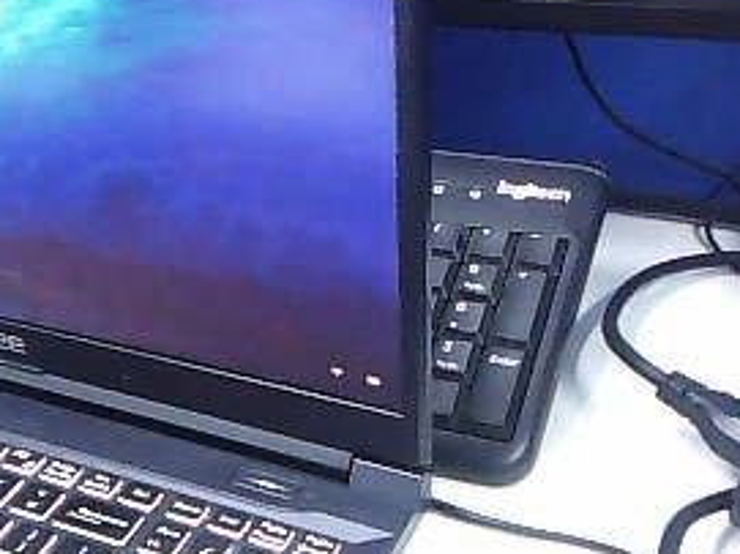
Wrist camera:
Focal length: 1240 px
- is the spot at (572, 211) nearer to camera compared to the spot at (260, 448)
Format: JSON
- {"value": false}
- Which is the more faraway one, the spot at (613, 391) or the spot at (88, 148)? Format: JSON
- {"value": "spot at (613, 391)"}
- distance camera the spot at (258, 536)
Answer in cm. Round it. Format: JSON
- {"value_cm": 40}
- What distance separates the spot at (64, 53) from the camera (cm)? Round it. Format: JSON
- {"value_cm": 38}
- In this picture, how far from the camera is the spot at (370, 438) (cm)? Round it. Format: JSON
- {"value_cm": 41}
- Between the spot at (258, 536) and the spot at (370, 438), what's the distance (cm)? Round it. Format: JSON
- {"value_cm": 5}
